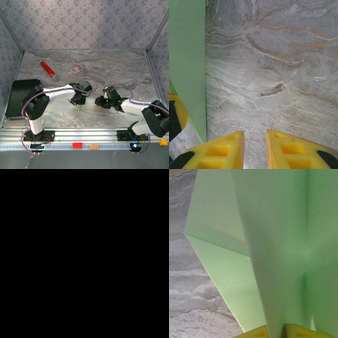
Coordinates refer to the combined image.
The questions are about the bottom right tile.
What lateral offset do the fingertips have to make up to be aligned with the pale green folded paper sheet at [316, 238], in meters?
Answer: 0.016 m right
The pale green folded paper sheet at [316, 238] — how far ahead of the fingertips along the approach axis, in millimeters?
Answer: 18 mm
